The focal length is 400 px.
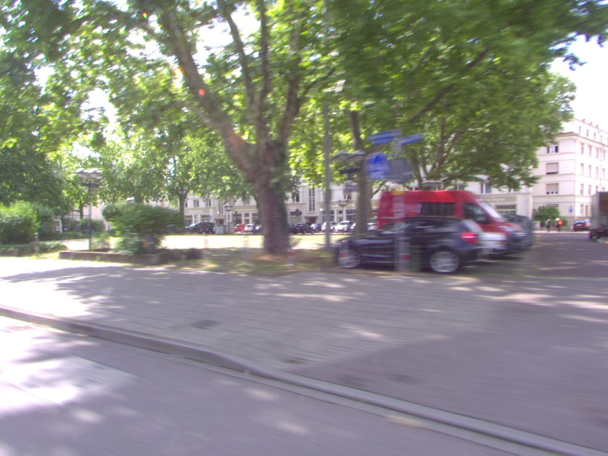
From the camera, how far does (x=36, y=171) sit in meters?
44.5

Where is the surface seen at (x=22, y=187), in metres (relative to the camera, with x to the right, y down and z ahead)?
(-30.92, -4.26, 43.78)

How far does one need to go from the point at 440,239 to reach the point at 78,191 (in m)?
63.4

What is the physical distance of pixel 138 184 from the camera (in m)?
54.8

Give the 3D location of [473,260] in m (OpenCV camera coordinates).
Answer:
(4.04, 0.73, 9.41)

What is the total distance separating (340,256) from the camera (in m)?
11.1

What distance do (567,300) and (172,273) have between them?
9.18 meters

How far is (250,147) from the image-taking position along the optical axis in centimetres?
1428

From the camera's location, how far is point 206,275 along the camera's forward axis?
10369 mm

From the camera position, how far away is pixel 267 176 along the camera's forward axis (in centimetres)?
1376

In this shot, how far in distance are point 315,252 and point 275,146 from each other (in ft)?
16.1

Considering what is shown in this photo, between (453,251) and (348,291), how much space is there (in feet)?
11.2

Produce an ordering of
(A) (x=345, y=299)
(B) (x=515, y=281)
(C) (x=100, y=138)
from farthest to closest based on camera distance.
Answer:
(C) (x=100, y=138) > (B) (x=515, y=281) > (A) (x=345, y=299)

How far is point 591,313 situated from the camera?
19.4 ft

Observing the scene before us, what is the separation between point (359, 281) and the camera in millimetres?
9092

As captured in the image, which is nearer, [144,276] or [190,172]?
[144,276]

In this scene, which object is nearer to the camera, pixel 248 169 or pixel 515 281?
pixel 515 281

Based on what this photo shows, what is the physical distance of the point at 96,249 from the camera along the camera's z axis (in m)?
15.7

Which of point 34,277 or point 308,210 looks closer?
point 34,277

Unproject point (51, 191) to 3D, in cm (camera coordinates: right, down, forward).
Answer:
(-3028, -414, 4766)

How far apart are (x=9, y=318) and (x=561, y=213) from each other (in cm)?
6770

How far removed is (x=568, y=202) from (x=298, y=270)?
202ft

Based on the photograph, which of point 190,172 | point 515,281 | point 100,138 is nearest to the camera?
point 515,281
